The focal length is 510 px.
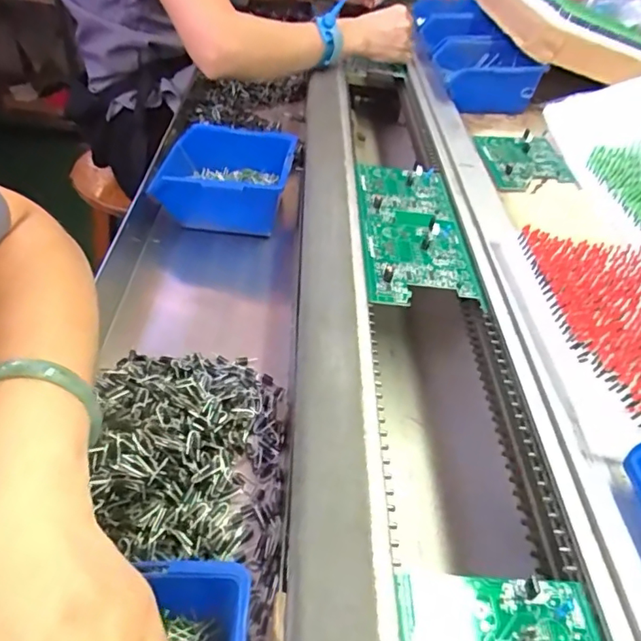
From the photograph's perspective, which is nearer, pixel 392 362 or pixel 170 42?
pixel 392 362

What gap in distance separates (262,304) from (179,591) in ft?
1.08

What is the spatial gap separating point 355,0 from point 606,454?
86.9cm

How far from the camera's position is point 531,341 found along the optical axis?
0.36m

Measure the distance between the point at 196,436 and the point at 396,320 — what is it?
0.28 m

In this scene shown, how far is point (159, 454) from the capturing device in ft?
1.03

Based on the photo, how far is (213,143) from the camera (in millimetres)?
540

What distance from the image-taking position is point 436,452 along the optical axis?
42.7 cm

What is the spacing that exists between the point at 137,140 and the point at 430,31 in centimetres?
50.5

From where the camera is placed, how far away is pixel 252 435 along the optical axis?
349mm

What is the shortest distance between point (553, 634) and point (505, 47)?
70.3cm

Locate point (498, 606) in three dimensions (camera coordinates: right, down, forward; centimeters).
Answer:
(8.6, 13.8, 24.5)

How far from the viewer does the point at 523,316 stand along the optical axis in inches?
14.75

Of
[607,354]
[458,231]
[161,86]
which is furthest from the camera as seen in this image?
[161,86]

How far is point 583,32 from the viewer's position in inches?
26.24

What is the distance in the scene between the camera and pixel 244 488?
0.32m

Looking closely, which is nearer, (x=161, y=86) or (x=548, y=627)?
(x=548, y=627)

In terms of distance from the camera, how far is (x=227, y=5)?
58.7cm

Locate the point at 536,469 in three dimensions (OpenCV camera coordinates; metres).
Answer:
(0.130, 0.090, 0.306)

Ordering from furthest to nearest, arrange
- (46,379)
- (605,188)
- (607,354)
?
(605,188)
(607,354)
(46,379)

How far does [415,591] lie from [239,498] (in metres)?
0.12

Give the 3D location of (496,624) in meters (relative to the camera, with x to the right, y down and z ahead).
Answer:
(0.083, 0.143, 0.239)
